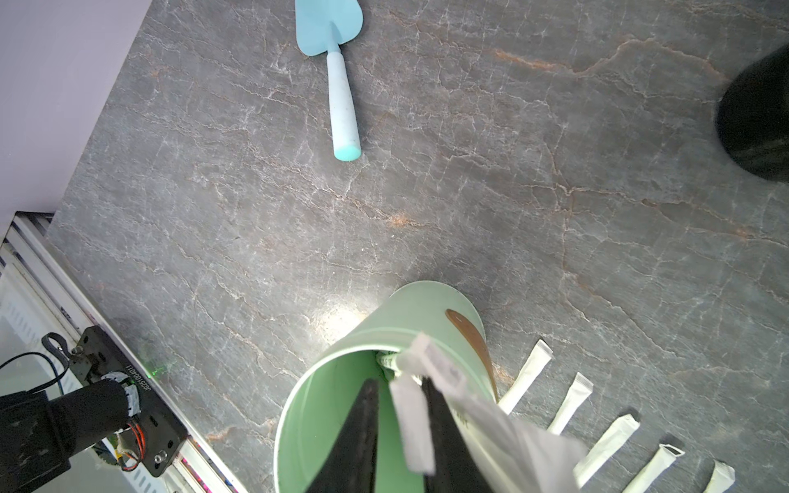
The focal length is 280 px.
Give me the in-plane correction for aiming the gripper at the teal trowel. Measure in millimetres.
left: 72, then up: 148
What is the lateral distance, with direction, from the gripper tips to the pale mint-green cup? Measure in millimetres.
left: 45
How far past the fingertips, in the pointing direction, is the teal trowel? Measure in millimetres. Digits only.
277
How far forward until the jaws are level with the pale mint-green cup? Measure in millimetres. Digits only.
34
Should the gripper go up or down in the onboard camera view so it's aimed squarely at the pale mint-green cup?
down
